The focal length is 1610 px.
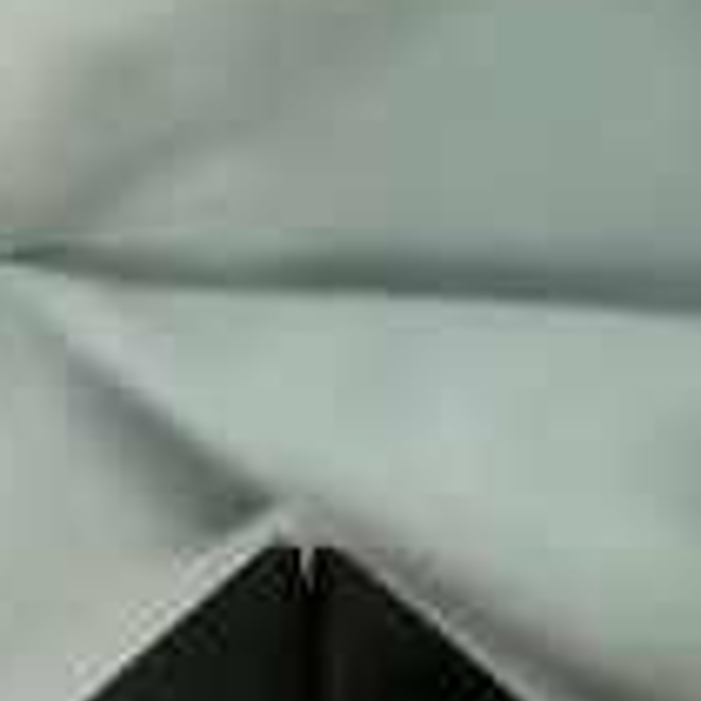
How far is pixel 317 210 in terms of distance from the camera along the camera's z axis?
254 mm

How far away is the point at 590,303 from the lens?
0.264 meters

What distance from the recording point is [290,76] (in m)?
0.249

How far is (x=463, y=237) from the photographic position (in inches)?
10.07

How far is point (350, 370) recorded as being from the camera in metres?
0.262

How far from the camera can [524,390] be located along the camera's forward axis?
265 millimetres

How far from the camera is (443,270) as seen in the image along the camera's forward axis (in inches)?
10.18

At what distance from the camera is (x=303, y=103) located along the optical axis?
0.820ft
